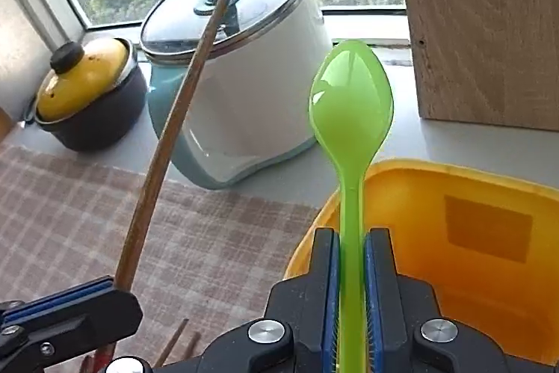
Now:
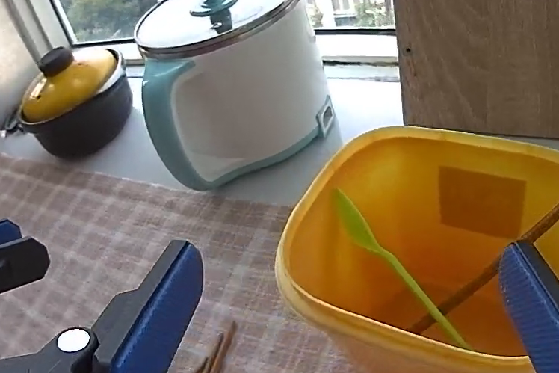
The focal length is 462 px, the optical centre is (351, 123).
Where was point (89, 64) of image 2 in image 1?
[100, 58]
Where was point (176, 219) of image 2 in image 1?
[193, 218]
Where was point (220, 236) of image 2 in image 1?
[236, 236]
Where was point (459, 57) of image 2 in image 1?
[475, 51]
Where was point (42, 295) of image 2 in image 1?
hidden
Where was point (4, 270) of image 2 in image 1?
moved
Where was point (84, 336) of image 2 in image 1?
on the gripper
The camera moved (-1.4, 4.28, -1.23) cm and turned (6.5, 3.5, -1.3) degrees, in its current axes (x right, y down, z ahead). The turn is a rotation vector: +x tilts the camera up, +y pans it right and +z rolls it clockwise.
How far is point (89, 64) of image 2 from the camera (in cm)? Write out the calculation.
Same point in image 1: (100, 58)
Lens distortion: too large to triangulate
Depth by eye ≈ 51.1 cm
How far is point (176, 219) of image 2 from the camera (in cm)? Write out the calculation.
Same point in image 1: (193, 218)
Lens distortion: too large to triangulate
Depth by eye ≈ 41.1 cm
